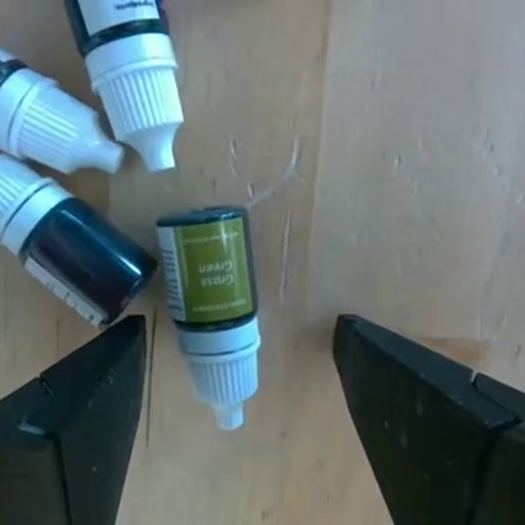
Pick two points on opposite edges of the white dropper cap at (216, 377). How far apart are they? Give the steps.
Real span ≈ 1.4 cm
Edge pixels: (194, 380), (257, 372)
Apparent span = √((257 - 194)² + (380 - 372)²) = 64 px
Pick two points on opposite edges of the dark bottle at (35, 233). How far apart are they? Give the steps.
Real span ≈ 1.7 cm
Edge pixels: (17, 256), (69, 192)
Apparent span = √((69 - 17)² + (256 - 192)²) = 82 px
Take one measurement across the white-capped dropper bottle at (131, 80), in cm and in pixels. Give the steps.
Real span ≈ 1.6 cm
Edge pixels: (95, 90), (175, 69)
Apparent span = √((175 - 95)² + (90 - 69)²) = 83 px
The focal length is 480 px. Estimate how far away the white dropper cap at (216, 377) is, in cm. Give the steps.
Depth = focal length × real span / apparent span = 480 × 1.4 / 64 = 10.5 cm
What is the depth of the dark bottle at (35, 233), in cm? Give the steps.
Depth = focal length × real span / apparent span = 480 × 1.7 / 82 = 10.0 cm
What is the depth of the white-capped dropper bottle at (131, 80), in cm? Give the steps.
Depth = focal length × real span / apparent span = 480 × 1.6 / 83 = 9.3 cm
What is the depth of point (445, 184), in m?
0.10
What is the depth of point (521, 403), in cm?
6.6
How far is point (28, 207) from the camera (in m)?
0.10
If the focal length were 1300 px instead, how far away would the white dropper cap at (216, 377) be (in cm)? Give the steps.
Depth = focal length × real span / apparent span = 1300 × 1.4 / 64 = 28.4 cm
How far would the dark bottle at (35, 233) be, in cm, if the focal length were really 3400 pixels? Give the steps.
Depth = focal length × real span / apparent span = 3400 × 1.7 / 82 = 70.5 cm
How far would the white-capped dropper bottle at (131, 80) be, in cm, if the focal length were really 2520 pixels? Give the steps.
Depth = focal length × real span / apparent span = 2520 × 1.6 / 83 = 48.6 cm
